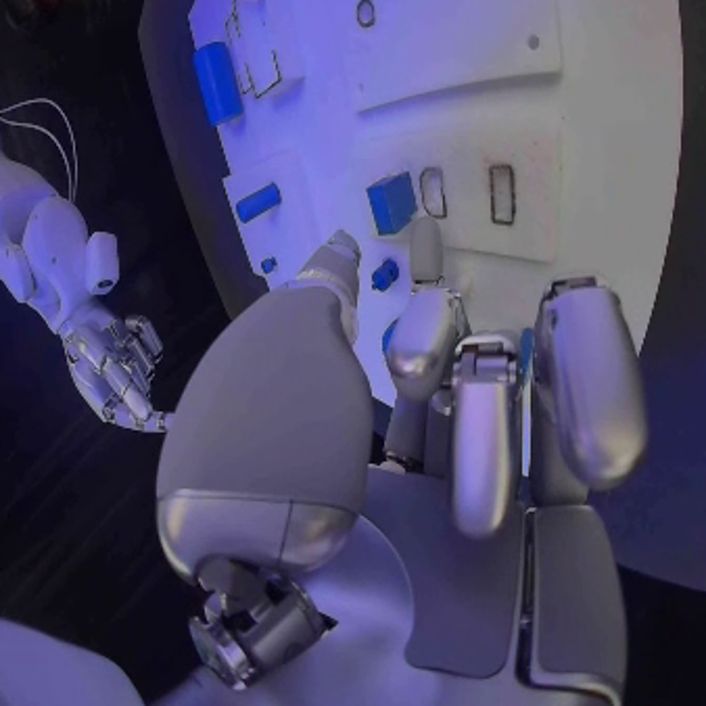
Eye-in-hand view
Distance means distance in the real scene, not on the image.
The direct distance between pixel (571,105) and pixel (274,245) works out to 25 cm.
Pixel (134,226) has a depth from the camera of 57 cm.
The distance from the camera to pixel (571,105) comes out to 7 cm.
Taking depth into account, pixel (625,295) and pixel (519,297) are 6 cm apart.
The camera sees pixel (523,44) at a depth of 7 cm.
